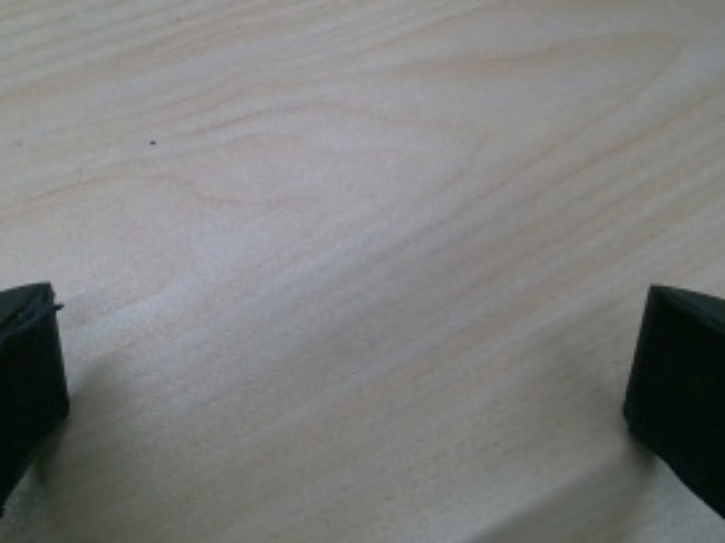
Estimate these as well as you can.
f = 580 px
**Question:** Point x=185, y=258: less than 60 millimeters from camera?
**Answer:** no

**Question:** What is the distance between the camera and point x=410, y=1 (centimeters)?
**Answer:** 14.2 centimeters

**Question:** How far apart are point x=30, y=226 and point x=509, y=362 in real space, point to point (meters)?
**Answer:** 0.093 meters

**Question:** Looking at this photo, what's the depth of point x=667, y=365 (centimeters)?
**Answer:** 7.8 centimeters

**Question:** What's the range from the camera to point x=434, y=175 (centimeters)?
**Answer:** 12.0 centimeters

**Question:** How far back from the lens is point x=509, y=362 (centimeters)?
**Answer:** 10.4 centimeters

